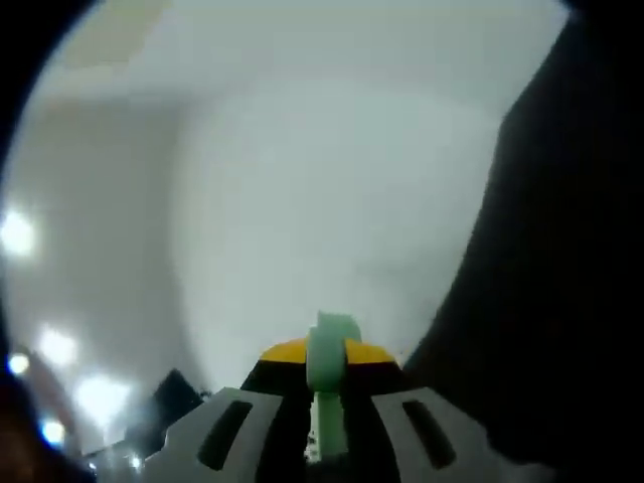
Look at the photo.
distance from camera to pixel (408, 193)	11.3 in
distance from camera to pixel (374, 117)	11.3 in
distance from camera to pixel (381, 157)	11.4 in
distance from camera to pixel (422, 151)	11.0 in
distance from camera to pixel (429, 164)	11.0 in
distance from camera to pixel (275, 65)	11.7 in
